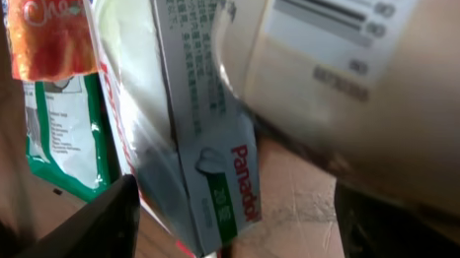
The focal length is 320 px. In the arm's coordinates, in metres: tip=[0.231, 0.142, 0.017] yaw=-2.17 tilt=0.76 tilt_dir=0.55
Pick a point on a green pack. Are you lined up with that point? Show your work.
Green pack: pixel (67, 157)
Spot straight below the gripper: (229, 199)
Gap right in the picture ≈ -0.165 m
Gap up in the picture ≈ -0.035 m (measured in the arm's xy plane; from this camera angle, the point appears above the landing spot)
Picture right, in the arm's axes = (cos(yaw), sin(yaw)) = (cos(-2.17), sin(-2.17)) = (-0.564, -0.826)
Picture up, in the arm's axes = (-sin(yaw), cos(yaw)) = (0.826, -0.564)
Move = gap right × picture right + gap up × picture up = -0.165 × (-0.564, -0.826) + (-0.035) × (0.826, -0.564) = (0.064, 0.156) m
Target = tip + move = (0.231, 0.142) + (0.064, 0.156) = (0.295, 0.298) m
Distance to move = √(0.064² + 0.156²) = 0.169 m
Lined up (within 0.02 m)? 0.169 ≥ 0.02, so no
